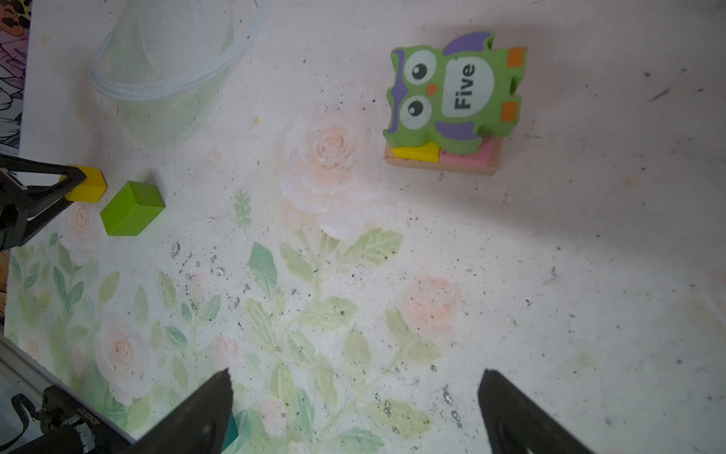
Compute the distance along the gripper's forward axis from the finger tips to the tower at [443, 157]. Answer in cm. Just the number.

10.1

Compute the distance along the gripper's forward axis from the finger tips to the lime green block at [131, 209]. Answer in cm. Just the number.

19.8

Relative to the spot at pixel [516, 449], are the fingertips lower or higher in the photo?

higher

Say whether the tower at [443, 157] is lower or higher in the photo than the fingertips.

higher

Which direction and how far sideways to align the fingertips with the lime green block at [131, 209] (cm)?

23.8 to the left

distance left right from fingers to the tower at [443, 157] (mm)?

56 to the right

